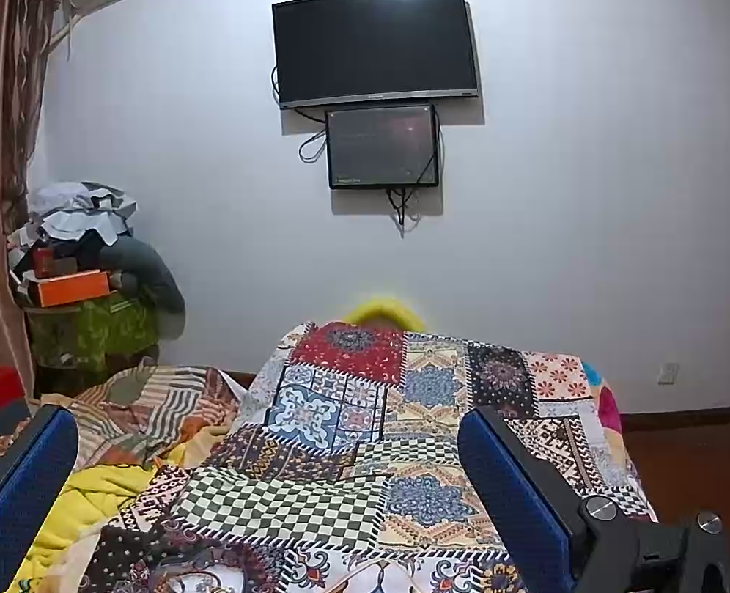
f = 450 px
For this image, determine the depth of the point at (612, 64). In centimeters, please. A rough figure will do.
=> Approximately 136 centimeters
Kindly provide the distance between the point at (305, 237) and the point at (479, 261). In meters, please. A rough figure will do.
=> Approximately 0.66 meters
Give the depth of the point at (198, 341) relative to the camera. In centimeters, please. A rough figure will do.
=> Approximately 192 centimeters
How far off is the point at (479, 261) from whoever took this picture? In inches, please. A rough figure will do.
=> Approximately 64 inches
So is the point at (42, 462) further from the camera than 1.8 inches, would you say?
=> Yes
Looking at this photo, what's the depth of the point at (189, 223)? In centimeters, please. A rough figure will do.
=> Approximately 178 centimeters
